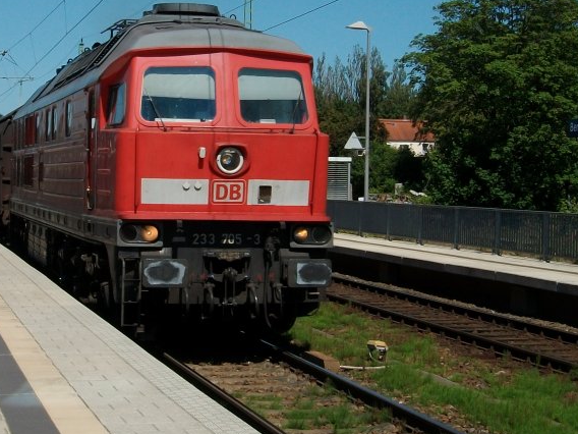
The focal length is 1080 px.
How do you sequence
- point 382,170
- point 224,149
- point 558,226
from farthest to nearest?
point 382,170 > point 558,226 > point 224,149

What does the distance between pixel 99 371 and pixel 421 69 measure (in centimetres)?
4227

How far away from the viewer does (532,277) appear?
58.7 feet

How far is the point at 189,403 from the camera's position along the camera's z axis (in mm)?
8320

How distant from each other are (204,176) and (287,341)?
121 inches

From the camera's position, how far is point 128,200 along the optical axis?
11156 mm

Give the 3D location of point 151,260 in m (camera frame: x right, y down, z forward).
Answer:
(-1.41, 0.44, 11.00)

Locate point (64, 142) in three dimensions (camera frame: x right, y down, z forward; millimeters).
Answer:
(-3168, -1054, 15010)

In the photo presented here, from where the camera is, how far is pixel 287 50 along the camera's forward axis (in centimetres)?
1228

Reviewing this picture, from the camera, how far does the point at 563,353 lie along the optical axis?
1391cm

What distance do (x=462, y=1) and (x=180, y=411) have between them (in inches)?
1750

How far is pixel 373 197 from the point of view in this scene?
169ft

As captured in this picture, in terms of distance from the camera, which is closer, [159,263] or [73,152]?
[159,263]

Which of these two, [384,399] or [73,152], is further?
[73,152]

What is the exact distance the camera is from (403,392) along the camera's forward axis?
10817mm

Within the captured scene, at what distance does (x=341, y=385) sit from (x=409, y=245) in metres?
16.7

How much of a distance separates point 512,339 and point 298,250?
444cm

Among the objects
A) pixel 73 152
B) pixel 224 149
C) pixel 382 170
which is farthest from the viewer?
pixel 382 170

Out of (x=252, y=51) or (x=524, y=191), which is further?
(x=524, y=191)

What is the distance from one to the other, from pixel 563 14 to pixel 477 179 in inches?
397

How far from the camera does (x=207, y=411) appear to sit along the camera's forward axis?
8.08 metres

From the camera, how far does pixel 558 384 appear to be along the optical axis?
11.5 metres

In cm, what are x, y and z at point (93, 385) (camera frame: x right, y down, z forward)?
(-160, 138, 878)
